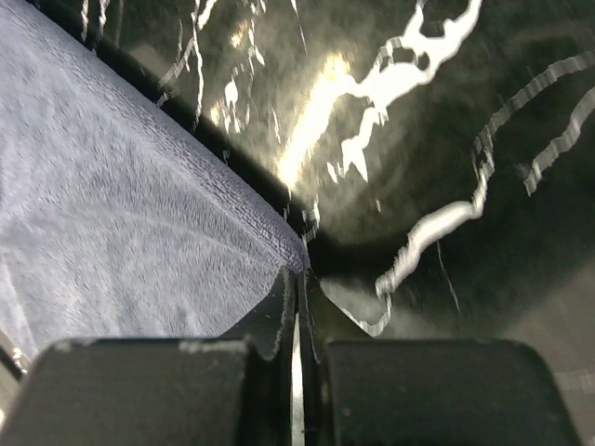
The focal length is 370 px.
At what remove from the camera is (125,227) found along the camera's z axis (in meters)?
0.191

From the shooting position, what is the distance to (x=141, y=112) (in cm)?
15.8

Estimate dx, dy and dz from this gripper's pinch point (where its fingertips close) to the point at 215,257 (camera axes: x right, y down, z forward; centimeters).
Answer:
(-3.8, -0.5, 1.8)

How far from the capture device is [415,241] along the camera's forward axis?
12.7 cm

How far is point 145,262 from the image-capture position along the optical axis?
0.193 meters

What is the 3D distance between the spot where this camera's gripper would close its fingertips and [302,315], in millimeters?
55

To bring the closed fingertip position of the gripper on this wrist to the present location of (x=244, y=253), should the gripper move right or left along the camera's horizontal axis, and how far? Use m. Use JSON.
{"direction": "left", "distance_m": 0.022}

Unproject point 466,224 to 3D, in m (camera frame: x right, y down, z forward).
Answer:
(0.053, -0.001, 0.117)

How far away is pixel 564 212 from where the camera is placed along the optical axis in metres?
0.102

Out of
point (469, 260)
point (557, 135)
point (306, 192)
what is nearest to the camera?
point (557, 135)

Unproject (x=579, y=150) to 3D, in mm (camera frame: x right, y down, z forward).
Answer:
(74, -21, 96)

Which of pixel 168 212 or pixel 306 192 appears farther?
pixel 168 212

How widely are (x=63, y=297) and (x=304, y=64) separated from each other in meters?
0.232

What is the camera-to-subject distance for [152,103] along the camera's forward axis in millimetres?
164

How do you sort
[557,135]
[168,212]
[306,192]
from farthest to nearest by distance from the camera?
[168,212] → [306,192] → [557,135]

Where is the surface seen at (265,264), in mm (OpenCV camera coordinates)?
(-15, 15, 151)

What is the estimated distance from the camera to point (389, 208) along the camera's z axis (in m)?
0.128

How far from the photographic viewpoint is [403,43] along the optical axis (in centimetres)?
10.8

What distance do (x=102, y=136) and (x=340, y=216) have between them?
12.5 cm

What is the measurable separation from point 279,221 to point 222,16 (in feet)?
0.262

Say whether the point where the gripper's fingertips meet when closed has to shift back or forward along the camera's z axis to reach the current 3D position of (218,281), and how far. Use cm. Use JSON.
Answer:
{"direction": "forward", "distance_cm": 2.2}

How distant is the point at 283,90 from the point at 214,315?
0.113m

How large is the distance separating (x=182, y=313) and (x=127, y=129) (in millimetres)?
95

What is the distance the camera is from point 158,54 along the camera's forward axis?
0.156 m

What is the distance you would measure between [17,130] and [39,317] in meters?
0.149

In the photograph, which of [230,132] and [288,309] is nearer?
[288,309]

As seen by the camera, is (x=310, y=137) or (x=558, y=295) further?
(x=310, y=137)
